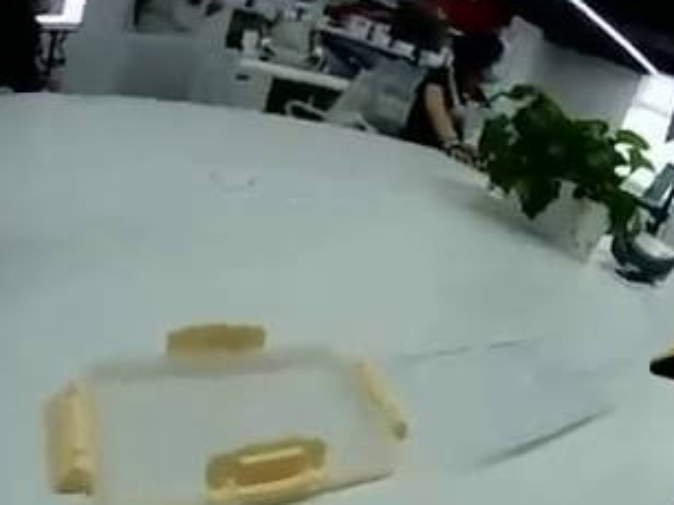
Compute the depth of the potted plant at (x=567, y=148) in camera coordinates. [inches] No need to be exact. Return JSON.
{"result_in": 30}
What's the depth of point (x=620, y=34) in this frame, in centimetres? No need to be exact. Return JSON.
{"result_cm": 407}
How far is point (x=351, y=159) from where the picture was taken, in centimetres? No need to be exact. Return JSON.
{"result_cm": 94}
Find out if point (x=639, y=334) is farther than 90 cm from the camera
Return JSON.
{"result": false}
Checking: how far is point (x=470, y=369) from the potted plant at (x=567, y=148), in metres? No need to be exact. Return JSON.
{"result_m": 0.58}
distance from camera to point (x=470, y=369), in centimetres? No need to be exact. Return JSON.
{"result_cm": 36}
